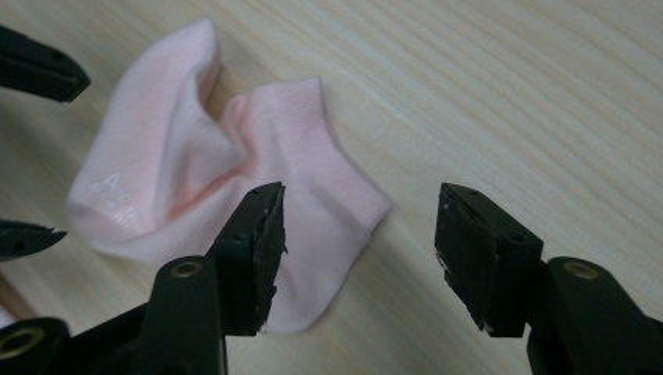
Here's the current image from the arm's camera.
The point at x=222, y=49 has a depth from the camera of 0.152 m.
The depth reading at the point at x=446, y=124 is 0.142 m.
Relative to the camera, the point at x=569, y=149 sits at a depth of 0.138 m.
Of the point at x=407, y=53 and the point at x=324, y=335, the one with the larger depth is the point at x=407, y=53.
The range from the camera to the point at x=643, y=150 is 0.137 m.
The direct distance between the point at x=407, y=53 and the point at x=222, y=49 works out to 0.082 m.
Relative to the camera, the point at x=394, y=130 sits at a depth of 0.142 m.
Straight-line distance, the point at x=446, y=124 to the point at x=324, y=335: 0.097 m.
